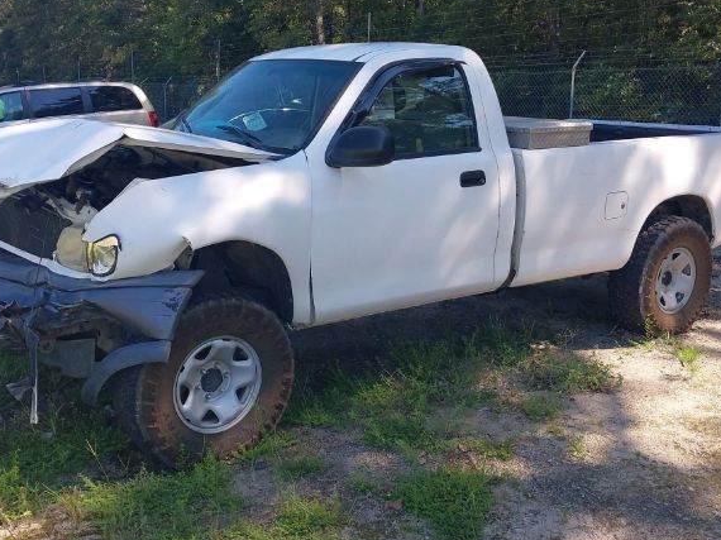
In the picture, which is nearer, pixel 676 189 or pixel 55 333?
pixel 55 333

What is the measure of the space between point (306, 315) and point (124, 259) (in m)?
1.07

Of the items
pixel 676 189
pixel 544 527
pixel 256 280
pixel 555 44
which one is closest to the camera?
pixel 544 527

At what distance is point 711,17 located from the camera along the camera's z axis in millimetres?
13660

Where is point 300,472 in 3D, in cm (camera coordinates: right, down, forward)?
(-29, 98, 444)

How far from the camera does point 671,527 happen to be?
13.1 feet

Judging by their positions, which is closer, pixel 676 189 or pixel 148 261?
pixel 148 261

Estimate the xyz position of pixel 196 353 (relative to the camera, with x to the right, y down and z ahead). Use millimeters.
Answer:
(-786, 400, 4362)

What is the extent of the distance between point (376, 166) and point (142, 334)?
1.51 meters

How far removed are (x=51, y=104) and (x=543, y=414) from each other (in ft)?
39.6

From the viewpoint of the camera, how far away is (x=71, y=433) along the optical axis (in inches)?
189

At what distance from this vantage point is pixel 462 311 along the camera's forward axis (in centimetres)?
708

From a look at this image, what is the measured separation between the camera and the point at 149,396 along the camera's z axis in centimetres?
417

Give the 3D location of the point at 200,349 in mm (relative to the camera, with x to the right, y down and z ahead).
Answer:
(-768, 382, 4366)

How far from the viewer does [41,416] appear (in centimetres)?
498

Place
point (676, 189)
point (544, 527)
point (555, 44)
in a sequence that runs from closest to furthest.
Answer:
point (544, 527) < point (676, 189) < point (555, 44)

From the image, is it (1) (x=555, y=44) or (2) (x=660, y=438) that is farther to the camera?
(1) (x=555, y=44)

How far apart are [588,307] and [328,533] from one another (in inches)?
149

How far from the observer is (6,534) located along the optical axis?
3.95m

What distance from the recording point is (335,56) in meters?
5.45

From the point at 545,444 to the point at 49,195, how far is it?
2921mm

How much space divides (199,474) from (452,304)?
339cm

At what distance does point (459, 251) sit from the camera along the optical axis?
530cm
